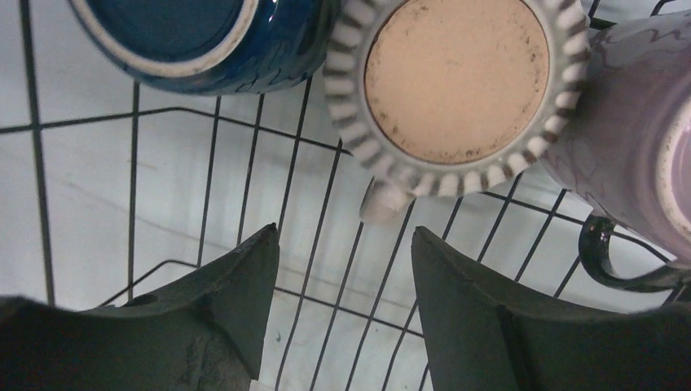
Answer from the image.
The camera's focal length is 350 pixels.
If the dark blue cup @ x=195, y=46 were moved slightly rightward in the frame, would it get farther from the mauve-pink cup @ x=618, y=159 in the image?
No.

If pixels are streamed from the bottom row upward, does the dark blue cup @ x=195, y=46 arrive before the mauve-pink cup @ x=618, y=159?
No.

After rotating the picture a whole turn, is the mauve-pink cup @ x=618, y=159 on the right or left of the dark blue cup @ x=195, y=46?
Right.

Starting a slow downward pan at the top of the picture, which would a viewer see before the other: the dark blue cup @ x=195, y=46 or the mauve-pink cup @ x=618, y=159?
The dark blue cup.

